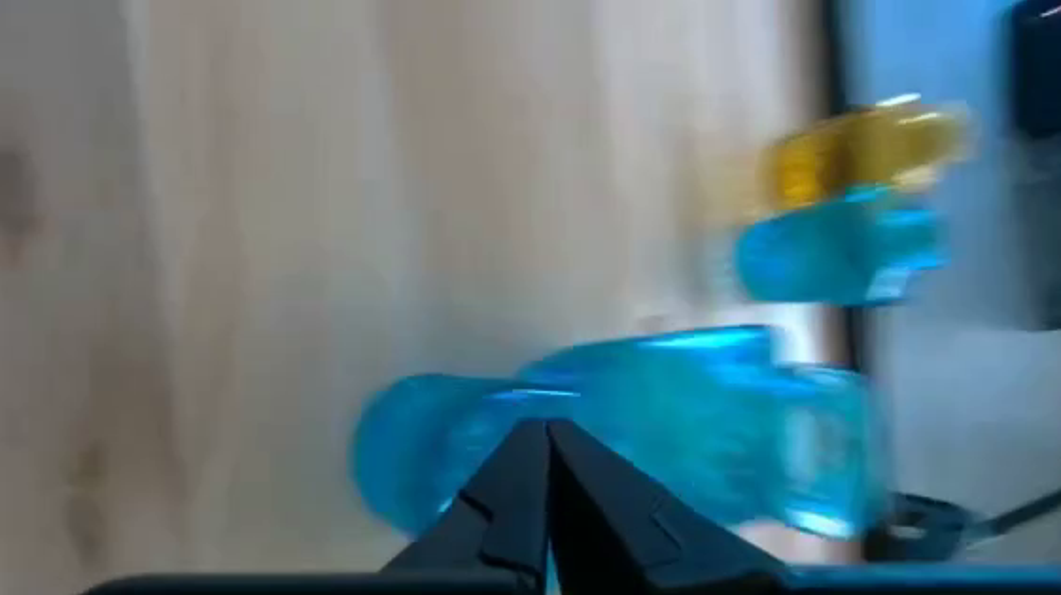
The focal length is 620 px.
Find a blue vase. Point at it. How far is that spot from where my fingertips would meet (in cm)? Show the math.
Where the fingertips would meet: at (552, 443), depth ≈ 10.9 cm
Blue vase: at (836, 254), depth ≈ 33.6 cm
Ahead = object depth − fingertip depth = 33.6 − 10.9 = 22.7 cm
Right of the fingertips ≈ 17.8 cm
Down from the fingertips ≈ -6.5 cm
Straight-line distance = √(ahead² + right² + down²) = √(22.7² + 17.8² + (-6.5)²) = 29.6 cm
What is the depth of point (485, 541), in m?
0.063
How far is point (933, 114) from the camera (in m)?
0.345
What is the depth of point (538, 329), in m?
0.299
